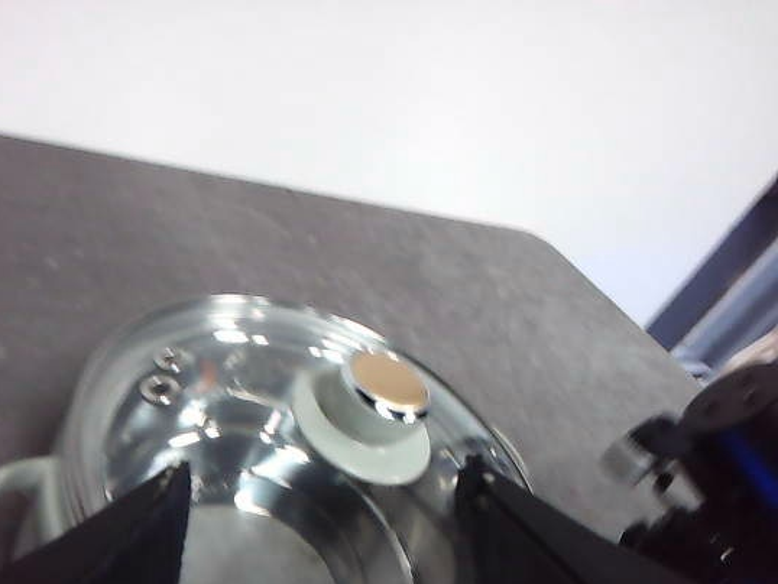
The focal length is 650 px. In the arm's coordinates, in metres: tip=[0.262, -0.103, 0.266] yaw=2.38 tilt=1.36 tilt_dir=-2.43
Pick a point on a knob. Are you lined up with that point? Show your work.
Knob: at (372, 411)
Where the gripper would land if it went straight down: below the image
Offset right in the image ≈ 0.049 m
Offset up in the image ≈ 0.118 m
Image right, in the arm's axes = (cos(yaw), sin(yaw)) = (cos(2.38), sin(2.38)) = (-0.724, 0.690)
Image up, in the arm's axes = (-sin(yaw), cos(yaw)) = (-0.690, -0.724)
Move = offset right · image right + offset up · image up = 0.049 · (-0.724, 0.690) + 0.118 · (-0.690, -0.724) = (-0.117, -0.052) m
Goal = tip + move = (0.262, -0.103) + (-0.117, -0.052) = (0.145, -0.155) m
Length of the move = √((-0.117)² + (-0.052)²) = 0.128 m
Lined up (within 0.02 m)? 0.128 ≥ 0.02, so no
